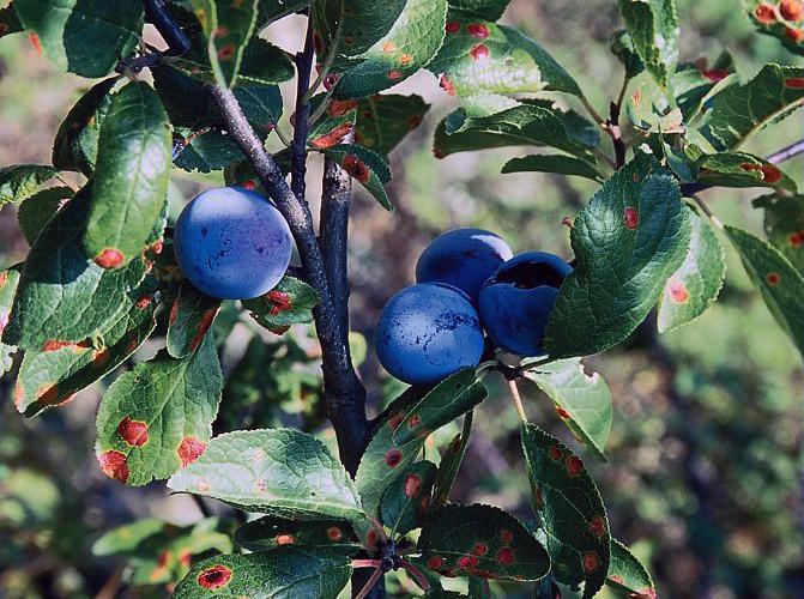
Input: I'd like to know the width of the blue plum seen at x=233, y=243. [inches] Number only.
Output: 0.5
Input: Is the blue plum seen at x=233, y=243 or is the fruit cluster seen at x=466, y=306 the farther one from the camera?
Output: fruit cluster
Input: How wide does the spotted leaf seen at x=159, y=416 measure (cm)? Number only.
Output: 1.4
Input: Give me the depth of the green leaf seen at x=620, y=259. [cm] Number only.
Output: 16.0
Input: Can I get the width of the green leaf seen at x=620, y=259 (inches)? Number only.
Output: 0.5
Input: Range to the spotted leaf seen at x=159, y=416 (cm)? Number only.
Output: 16.1
